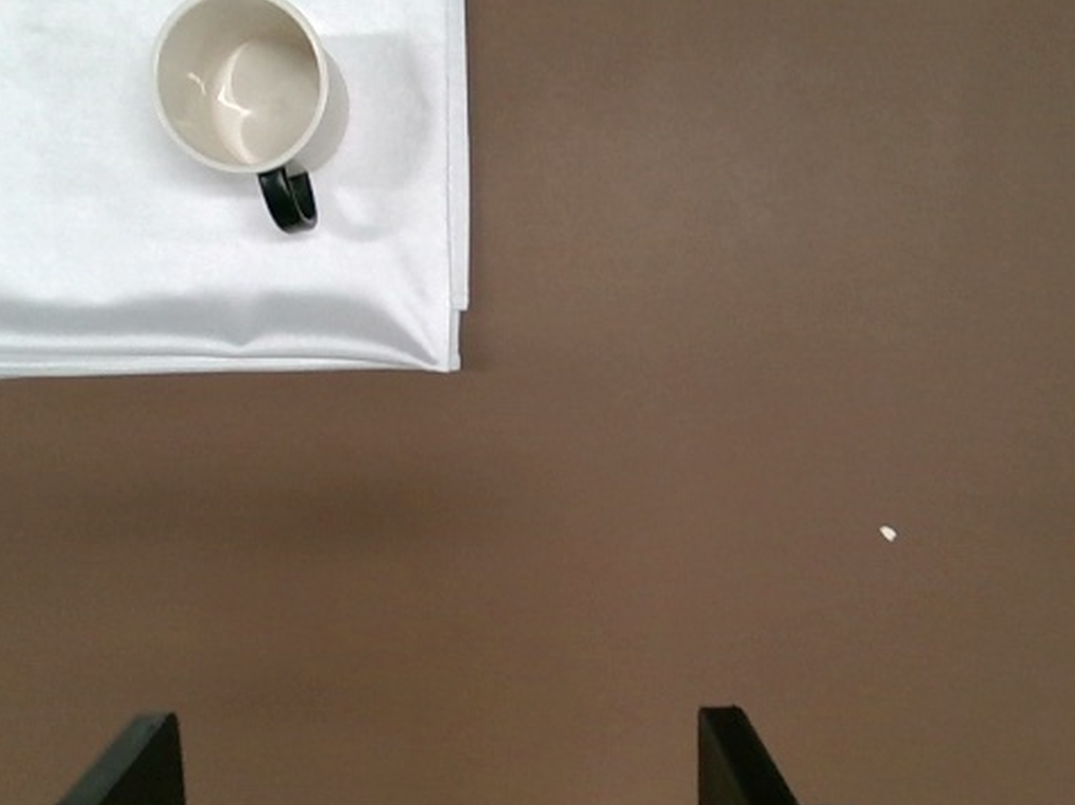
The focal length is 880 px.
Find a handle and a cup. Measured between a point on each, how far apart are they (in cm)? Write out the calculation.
Handle: pixel (284, 193), depth ≈ 51.3 cm
Cup: pixel (246, 69), depth ≈ 53.6 cm
Gap across the image ≈ 8.8 cm
Depth gap = 53.6 − 51.3 = 2.3 cm
Distance = √(gap across the image² + depth gap²) = √(8.8² + 2.3²) = 9.1 cm
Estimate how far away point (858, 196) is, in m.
0.539
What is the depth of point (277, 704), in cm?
59.5
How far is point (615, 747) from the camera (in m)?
0.594
